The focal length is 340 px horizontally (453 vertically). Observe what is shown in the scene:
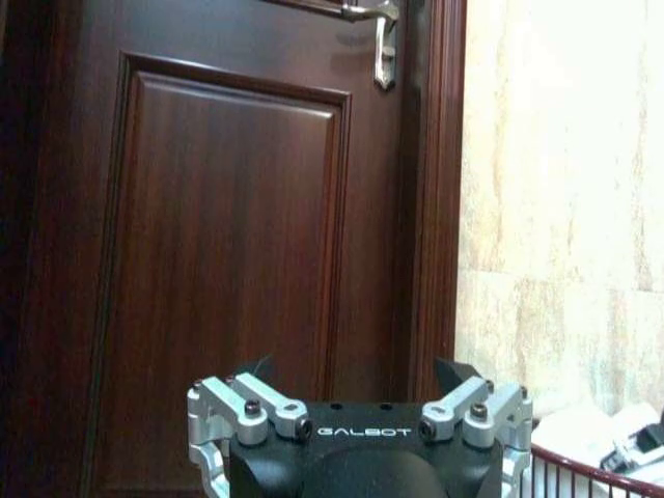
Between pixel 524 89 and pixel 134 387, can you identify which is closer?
pixel 134 387

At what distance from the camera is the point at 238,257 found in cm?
64.7

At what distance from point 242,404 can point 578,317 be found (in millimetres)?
711

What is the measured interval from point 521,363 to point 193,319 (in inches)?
24.05

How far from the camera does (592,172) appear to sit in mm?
674

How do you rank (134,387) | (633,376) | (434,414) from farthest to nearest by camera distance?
(633,376) → (134,387) → (434,414)

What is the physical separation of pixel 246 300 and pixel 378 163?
33.7cm

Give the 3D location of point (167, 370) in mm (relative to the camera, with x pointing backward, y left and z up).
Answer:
(-616, 313, -163)

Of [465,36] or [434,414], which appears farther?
[465,36]

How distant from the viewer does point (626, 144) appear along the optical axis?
0.693 m

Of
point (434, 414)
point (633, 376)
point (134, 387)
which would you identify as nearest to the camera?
point (434, 414)

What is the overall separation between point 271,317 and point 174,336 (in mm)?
177

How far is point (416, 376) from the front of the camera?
0.582 m

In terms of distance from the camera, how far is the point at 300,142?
2.225 ft

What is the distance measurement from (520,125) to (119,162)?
0.758m

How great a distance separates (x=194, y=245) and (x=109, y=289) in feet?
0.516

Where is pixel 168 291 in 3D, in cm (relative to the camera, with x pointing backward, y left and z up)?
(-62.2, 31.4, -5.4)

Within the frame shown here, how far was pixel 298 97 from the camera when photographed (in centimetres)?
68.2

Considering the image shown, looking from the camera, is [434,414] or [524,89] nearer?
[434,414]

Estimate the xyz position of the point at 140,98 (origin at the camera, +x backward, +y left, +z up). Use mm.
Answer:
(-629, 371, 217)

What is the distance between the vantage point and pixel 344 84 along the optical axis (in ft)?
2.296

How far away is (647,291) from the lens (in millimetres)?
676

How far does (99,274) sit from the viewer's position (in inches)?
23.64
